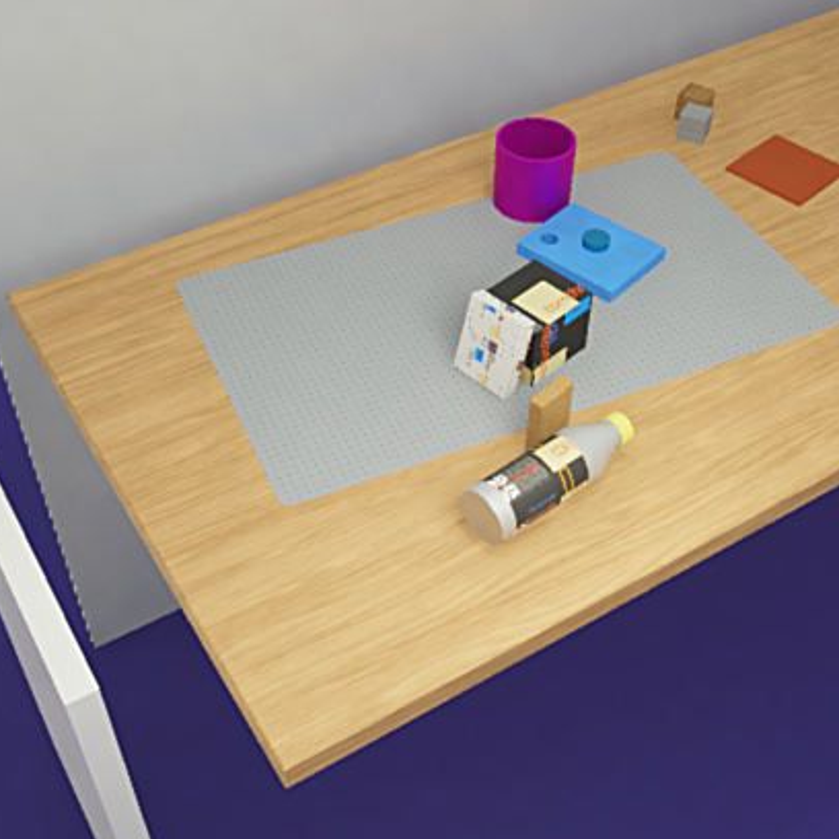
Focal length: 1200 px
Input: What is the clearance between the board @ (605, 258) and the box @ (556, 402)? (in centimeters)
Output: 19.2
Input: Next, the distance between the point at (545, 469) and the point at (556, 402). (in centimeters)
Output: 7.6
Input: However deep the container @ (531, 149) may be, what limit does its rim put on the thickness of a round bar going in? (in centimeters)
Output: 8.2
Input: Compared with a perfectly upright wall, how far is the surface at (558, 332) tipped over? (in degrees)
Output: 1
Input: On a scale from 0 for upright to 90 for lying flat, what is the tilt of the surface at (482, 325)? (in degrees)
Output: 16
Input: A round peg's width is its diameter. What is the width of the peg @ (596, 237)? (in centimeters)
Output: 3.0
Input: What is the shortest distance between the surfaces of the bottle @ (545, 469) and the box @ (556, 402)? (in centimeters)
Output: 0.9
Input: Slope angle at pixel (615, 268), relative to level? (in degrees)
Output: 0
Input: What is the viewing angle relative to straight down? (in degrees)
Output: 44
